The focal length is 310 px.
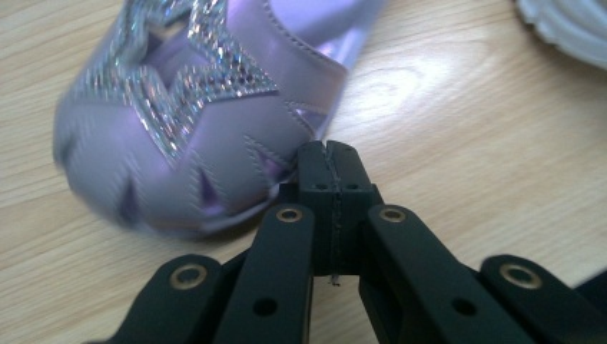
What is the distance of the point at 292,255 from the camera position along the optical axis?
6.2 cm

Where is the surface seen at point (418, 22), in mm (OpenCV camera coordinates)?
(52, -66, 136)

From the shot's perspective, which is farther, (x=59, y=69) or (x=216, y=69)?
(x=59, y=69)

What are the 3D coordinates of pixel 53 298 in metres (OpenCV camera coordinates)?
(-0.083, 0.043, 0.103)

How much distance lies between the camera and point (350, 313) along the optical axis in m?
0.11

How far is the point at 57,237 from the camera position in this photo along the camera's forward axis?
107 millimetres

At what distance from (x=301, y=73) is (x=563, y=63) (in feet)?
0.40

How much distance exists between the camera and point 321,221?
0.267 feet

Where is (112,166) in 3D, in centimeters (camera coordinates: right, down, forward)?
(-5.3, -0.1, 8.6)

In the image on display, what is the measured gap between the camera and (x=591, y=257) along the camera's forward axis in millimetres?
118

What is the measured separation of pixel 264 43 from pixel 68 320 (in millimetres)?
111

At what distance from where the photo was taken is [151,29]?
0.09 metres

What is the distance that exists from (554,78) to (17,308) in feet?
0.74

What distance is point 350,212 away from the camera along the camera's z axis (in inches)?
3.18

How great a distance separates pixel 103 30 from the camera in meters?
0.13

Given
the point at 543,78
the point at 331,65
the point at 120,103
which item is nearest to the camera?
the point at 120,103

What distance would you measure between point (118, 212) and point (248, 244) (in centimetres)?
4.2

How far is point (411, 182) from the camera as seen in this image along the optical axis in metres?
0.12

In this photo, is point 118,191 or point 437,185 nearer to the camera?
point 118,191

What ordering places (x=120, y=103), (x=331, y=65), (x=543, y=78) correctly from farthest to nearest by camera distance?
(x=543, y=78), (x=331, y=65), (x=120, y=103)

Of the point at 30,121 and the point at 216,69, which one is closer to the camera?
the point at 216,69

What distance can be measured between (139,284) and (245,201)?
4.8 cm

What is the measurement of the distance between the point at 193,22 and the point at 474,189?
0.379 ft
